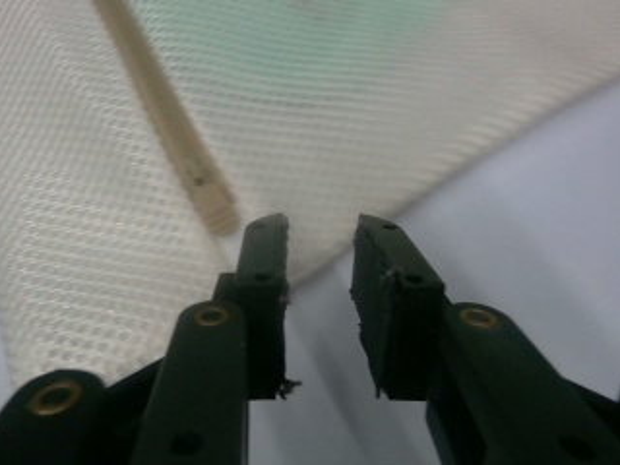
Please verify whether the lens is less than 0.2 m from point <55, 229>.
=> yes
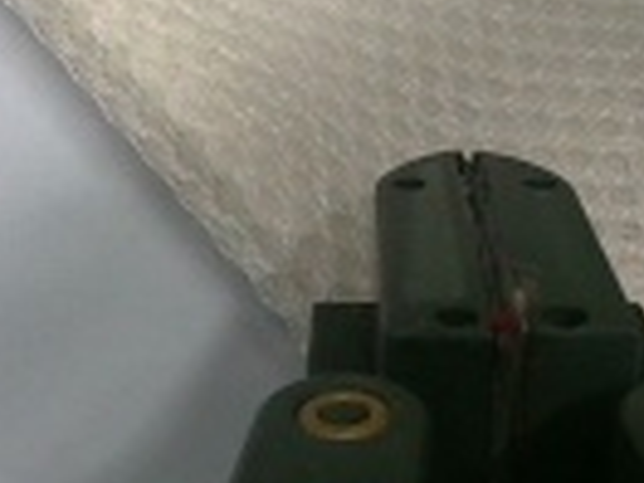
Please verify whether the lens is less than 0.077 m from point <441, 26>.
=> no
